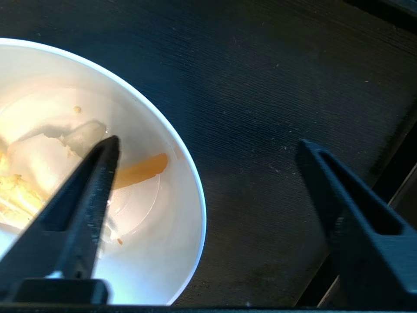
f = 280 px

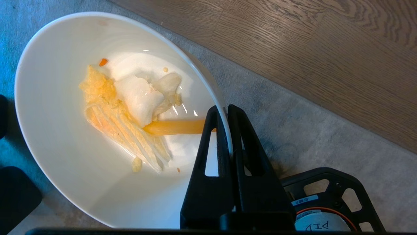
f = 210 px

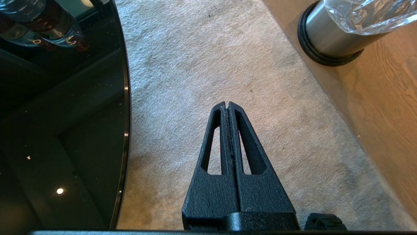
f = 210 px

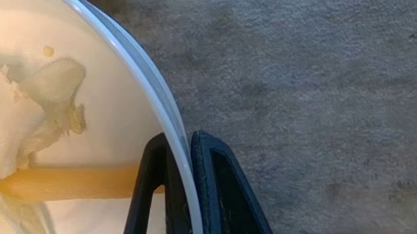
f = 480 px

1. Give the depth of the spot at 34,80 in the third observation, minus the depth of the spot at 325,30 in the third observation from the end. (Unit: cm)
-43.4 cm
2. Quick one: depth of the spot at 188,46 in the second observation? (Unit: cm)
74.8 cm
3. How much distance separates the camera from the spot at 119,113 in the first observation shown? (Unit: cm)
11.5 cm
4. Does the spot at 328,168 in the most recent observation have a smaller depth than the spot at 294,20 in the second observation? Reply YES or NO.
NO
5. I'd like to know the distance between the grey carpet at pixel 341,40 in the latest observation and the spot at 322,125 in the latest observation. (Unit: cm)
13.2 cm
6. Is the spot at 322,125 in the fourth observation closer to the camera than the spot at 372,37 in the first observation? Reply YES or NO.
NO
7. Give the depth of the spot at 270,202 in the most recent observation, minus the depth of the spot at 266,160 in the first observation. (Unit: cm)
67.9 cm
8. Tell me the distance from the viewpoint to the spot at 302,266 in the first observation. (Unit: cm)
16.6 cm
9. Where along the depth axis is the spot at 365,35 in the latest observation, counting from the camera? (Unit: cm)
75.0 cm
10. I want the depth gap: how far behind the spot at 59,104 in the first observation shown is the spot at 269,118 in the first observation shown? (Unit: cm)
2.9 cm
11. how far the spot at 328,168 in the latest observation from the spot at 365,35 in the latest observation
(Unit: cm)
21.2 cm
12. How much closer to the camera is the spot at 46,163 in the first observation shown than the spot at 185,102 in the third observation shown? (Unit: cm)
56.9 cm
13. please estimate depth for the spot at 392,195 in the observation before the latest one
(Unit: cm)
66.5 cm
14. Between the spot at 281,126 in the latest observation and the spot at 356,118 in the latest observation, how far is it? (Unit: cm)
11.2 cm
